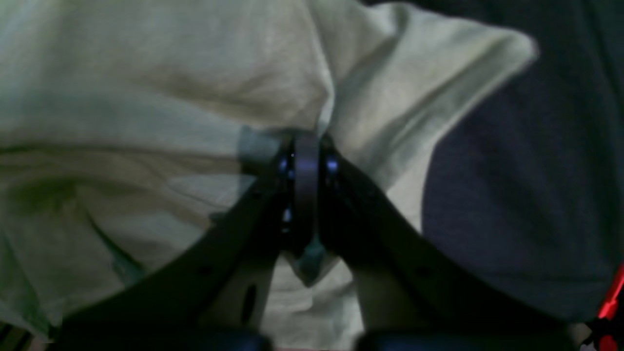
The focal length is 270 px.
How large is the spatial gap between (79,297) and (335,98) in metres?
0.177

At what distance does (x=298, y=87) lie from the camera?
12.5 centimetres

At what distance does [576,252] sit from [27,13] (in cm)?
33.9

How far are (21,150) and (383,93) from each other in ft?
0.566

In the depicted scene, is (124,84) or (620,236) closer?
(124,84)

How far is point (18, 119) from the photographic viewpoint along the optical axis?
0.117 metres

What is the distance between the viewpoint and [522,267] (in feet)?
0.614

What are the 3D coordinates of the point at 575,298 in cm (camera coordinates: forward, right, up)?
(20.4, 20.4, -9.5)

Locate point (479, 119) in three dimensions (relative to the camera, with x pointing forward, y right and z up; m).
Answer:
(0.147, 0.092, 0.031)

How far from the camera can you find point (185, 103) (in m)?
0.126

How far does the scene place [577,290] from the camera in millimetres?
202

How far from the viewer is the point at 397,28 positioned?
4.87 inches

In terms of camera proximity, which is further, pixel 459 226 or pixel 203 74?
pixel 459 226

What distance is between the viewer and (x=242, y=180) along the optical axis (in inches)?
5.46

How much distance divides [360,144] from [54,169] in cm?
14.8

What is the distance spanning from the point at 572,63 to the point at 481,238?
0.111 meters

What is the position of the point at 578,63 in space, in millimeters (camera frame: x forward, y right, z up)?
(143, 145, 61)

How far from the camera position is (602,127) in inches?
6.20

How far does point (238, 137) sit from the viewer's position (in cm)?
13.2

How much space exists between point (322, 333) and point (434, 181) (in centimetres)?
11.6
